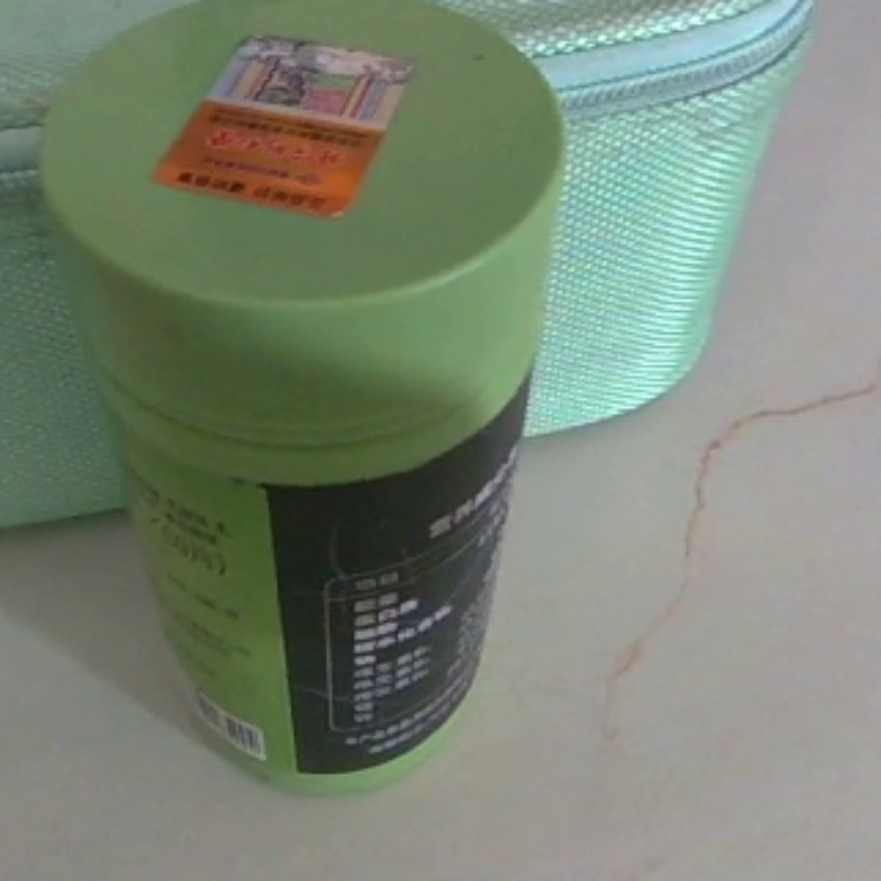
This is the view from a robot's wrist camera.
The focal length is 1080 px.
Straight-line range from the fingertips to the green bottle at pixel (x=303, y=399): 2.8 centimetres.
